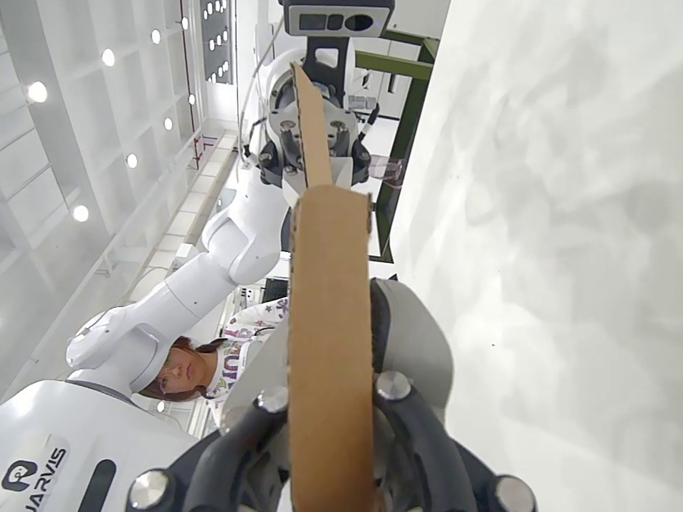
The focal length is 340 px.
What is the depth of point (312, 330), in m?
0.084
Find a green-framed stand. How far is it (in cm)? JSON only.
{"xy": [419, 70], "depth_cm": 75.6}
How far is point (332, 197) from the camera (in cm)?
9.6
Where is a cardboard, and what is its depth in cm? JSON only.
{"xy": [330, 364], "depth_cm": 8.3}
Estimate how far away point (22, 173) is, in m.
3.783
